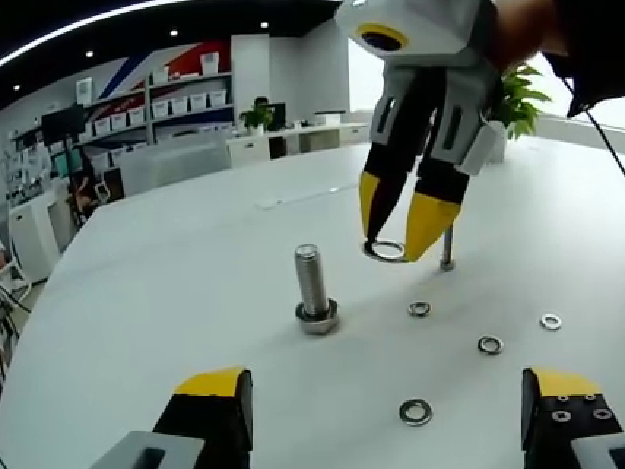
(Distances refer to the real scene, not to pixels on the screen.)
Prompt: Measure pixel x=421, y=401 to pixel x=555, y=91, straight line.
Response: 107.9 inches

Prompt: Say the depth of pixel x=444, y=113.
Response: 6.3 inches

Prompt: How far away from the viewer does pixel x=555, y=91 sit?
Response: 67.7 inches

